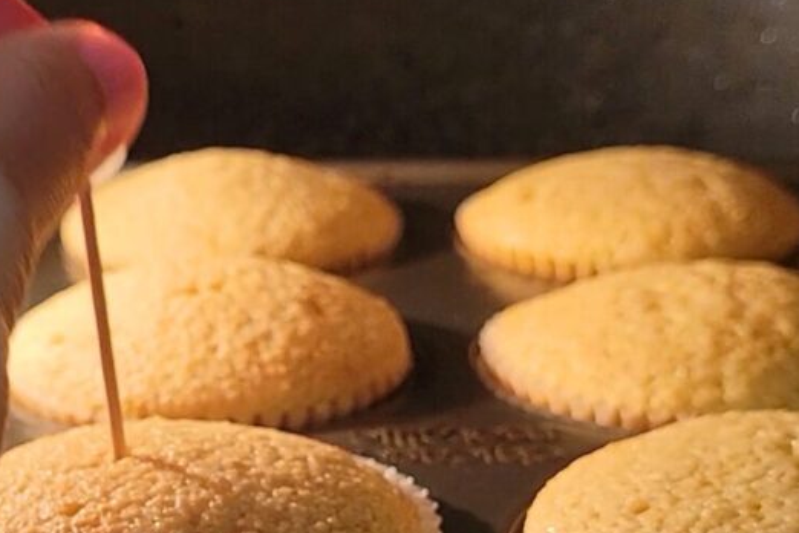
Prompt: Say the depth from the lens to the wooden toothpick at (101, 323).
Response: 30.8 centimeters.

